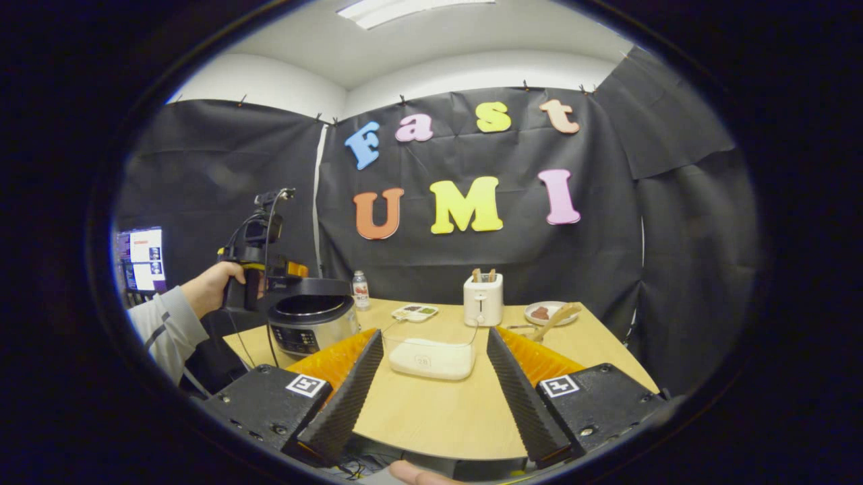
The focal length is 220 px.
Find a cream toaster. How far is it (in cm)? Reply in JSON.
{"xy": [483, 300], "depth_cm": 67.8}
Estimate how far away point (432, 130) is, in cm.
109.3
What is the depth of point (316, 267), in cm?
130.5
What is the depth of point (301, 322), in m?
0.439
